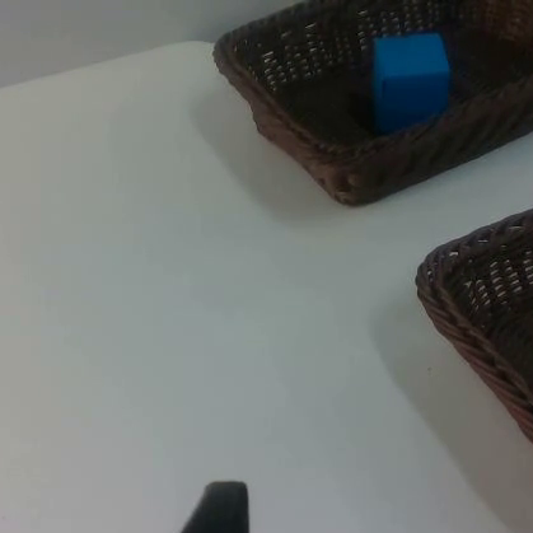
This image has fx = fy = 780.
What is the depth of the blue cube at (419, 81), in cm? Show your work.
True size ≈ 5.4 cm
Endpoints: (374, 85), (449, 80)
Size in the image = √((449 - 374)² + (85 - 80)²) = 75 px
Distance = focal length · true size / size in the image = 780 · 5.4 / 75 = 56.2 cm
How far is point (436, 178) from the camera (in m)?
0.599
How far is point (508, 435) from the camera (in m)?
0.450
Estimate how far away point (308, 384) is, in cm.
48.3
